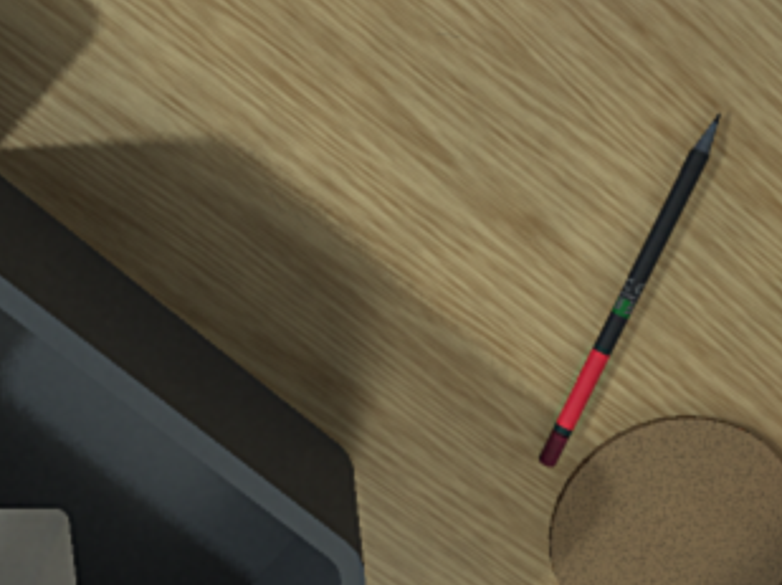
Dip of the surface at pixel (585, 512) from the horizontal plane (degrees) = 0
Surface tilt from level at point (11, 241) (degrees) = 90
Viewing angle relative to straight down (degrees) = 14
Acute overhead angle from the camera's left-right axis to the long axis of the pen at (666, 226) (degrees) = 67
